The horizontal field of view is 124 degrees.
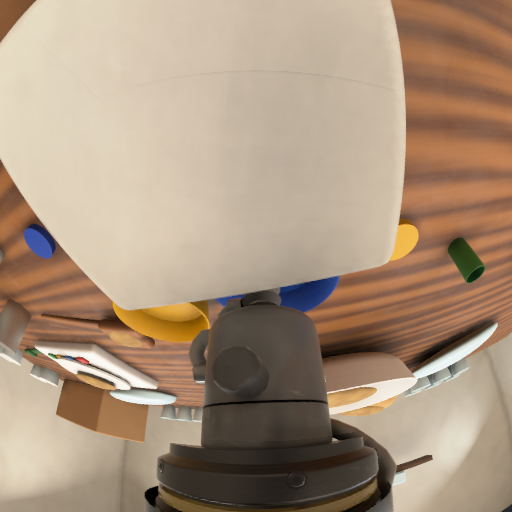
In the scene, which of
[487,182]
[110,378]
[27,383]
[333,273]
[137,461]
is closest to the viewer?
[333,273]

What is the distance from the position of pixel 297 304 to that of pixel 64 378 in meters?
1.26

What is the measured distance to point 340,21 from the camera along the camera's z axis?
20mm

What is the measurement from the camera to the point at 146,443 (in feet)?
5.72

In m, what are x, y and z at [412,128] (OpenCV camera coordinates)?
(0.109, -0.089, 0.122)

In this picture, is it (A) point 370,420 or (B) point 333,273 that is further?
(A) point 370,420

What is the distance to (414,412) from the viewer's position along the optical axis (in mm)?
1381

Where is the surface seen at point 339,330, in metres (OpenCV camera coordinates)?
(0.120, 0.107, 0.315)

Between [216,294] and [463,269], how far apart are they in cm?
24.9

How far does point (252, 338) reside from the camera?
0.06m

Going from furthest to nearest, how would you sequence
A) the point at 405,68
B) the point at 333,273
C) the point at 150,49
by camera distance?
the point at 405,68
the point at 333,273
the point at 150,49

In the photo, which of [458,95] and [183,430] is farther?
[183,430]

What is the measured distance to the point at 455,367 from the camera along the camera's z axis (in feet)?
1.81

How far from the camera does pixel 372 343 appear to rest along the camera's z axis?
14.25 inches

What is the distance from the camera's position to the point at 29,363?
1.14 m

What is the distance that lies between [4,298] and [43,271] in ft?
0.85

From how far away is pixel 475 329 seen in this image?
407mm

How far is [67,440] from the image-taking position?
1.14 meters

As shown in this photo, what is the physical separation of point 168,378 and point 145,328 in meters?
0.33

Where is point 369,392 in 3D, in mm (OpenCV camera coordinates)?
(205, 246, 343)

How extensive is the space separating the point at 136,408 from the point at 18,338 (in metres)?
0.77

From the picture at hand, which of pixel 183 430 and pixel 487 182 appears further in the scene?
pixel 183 430

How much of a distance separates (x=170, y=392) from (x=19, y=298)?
517mm
